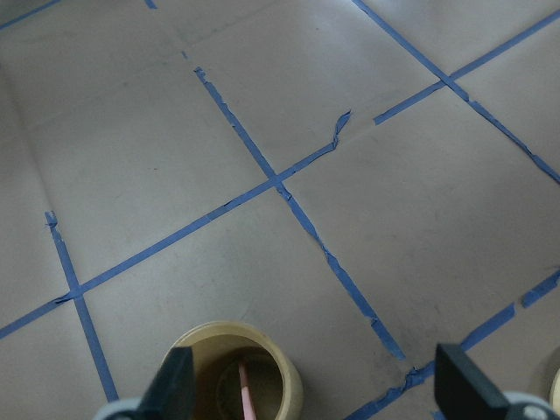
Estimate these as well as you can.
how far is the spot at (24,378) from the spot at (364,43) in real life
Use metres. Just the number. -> 0.537
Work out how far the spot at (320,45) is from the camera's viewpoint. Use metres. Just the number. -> 0.534
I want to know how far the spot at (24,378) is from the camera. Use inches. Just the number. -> 15.3
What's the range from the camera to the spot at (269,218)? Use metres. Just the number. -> 0.432
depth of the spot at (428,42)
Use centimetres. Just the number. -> 51.4
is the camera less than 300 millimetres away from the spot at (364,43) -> no
